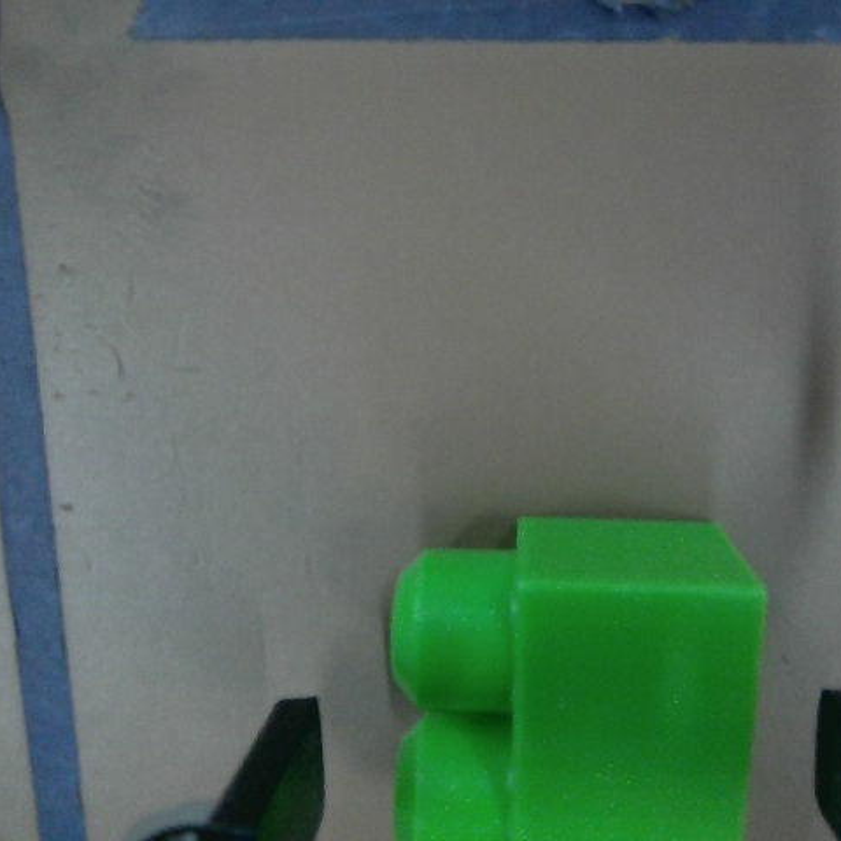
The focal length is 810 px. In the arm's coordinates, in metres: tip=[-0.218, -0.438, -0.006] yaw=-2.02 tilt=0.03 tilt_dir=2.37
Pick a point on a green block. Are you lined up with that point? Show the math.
Green block: at (580, 664)
Where the gripper would land: (564, 713)
Offset right in the picture: about 0.001 m
Offset up in the picture: about 0.026 m
Picture right, in the arm's axes = (cos(yaw), sin(yaw)) = (cos(-2.02), sin(-2.02)) = (-0.434, -0.901)
Picture up, in the arm's axes = (-sin(yaw), cos(yaw)) = (0.901, -0.434)
Move = offset right * picture right + offset up * picture up = 0.001 * (-0.434, -0.901) + 0.026 * (0.901, -0.434) = (0.023, -0.012) m
New position = tip + move = (-0.218, -0.438) + (0.023, -0.012) = (-0.195, -0.450) m
Distance to move = sqrt(0.023^2 + (-0.012)^2) = 0.026 m
Lined up (within 0.02 m)? 0.026 >= 0.02, so no
